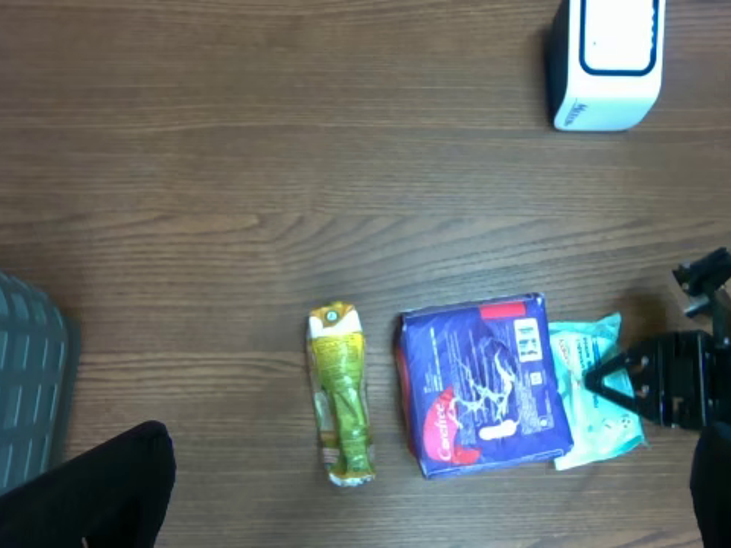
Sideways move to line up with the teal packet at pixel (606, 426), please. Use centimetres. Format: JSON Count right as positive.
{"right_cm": 15.3}
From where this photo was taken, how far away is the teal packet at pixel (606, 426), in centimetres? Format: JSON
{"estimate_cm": 41.4}
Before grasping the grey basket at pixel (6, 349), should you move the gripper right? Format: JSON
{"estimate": false}
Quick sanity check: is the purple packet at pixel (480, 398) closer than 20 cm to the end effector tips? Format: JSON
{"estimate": false}
